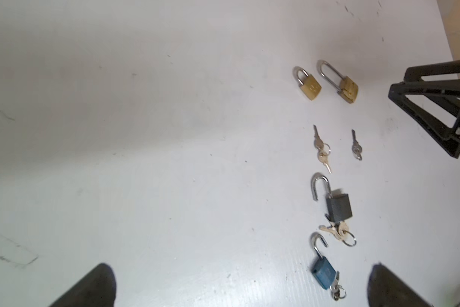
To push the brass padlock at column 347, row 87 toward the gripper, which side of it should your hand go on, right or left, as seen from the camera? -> Right
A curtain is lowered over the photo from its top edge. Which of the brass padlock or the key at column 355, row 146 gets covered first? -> The brass padlock
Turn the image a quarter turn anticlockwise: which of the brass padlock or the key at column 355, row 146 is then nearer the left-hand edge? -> The brass padlock
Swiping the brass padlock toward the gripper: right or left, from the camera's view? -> Left
